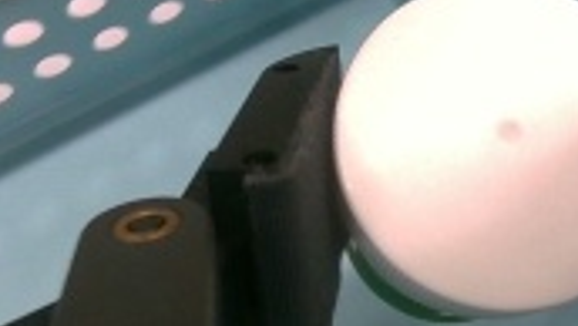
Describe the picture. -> A close-up shows a black gripper part beside a rounded white object with a green part underneath, against a light blue surface and a blue wall with holes.
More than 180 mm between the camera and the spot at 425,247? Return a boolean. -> false
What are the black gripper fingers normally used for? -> Grasping and holding objects
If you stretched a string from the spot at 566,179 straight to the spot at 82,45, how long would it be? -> Just about 142 mm.
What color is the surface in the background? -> Light blue
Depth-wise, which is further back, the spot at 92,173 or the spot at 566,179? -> the spot at 92,173
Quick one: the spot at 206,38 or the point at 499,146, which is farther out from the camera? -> I think the spot at 206,38.
